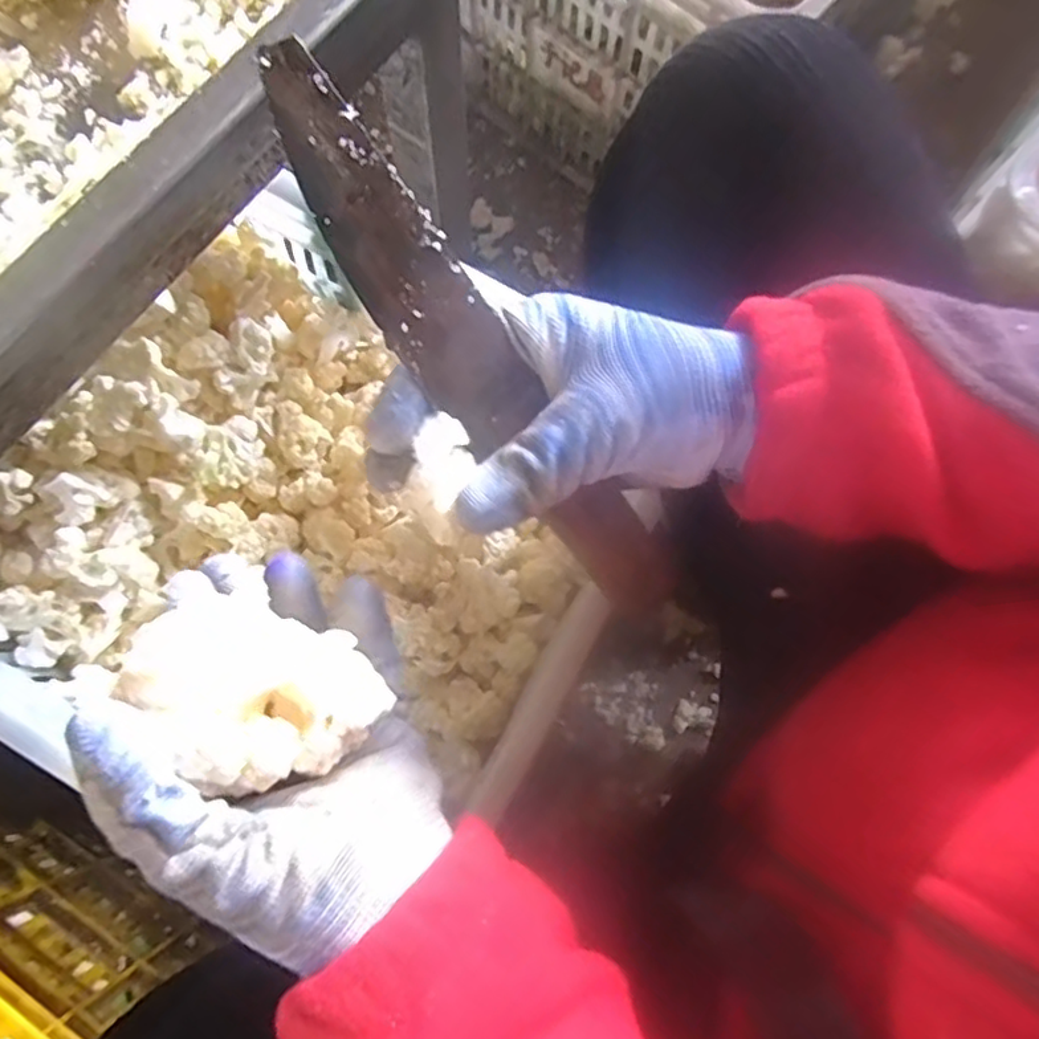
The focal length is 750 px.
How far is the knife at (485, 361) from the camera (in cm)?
25.4
